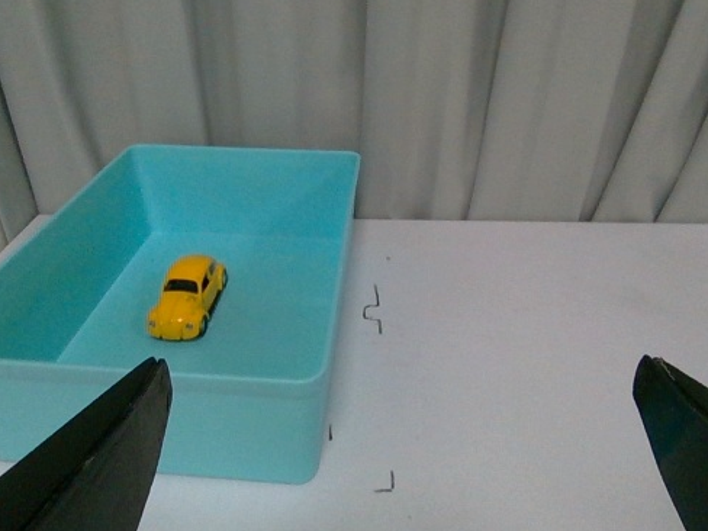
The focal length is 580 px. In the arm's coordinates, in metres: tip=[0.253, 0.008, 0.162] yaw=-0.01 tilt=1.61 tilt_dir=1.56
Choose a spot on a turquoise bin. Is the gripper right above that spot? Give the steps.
Turquoise bin: at (298, 395)
Going straight down, the gripper lands: below the picture
Error right in the picture: about -0.028 m
Error up in the picture: about 0.159 m
Picture right, in the arm's axes = (cos(yaw), sin(yaw)) = (cos(-0.01), sin(-0.01)) = (1.000, -0.010)
Picture up, in the arm's axes = (-sin(yaw), cos(yaw)) = (0.010, 1.000)
Move = error right * picture right + error up * picture up = -0.028 * (1.000, -0.010) + 0.159 * (0.010, 1.000) = (-0.026, 0.159) m
Target = tip + move = (0.253, 0.008) + (-0.026, 0.159) = (0.227, 0.167) m
Length of the move = sqrt((-0.026)^2 + 0.159^2) = 0.161 m
Lined up (within 0.02 m)? 0.161 >= 0.02, so no
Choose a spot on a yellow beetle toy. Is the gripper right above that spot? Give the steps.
Yellow beetle toy: at (187, 296)
Going straight down, the gripper lands: below the picture
Error right in the picture: about -0.127 m
Error up in the picture: about 0.316 m
Picture right, in the arm's axes = (cos(yaw), sin(yaw)) = (cos(-0.01), sin(-0.01)) = (1.000, -0.010)
Picture up, in the arm's axes = (-sin(yaw), cos(yaw)) = (0.010, 1.000)
Move = error right * picture right + error up * picture up = -0.127 * (1.000, -0.010) + 0.316 * (0.010, 1.000) = (-0.124, 0.317) m
Target = tip + move = (0.253, 0.008) + (-0.124, 0.317) = (0.129, 0.325) m
Length of the move = sqrt((-0.124)^2 + 0.317^2) = 0.340 m
Lined up (within 0.02 m)? 0.340 >= 0.02, so no
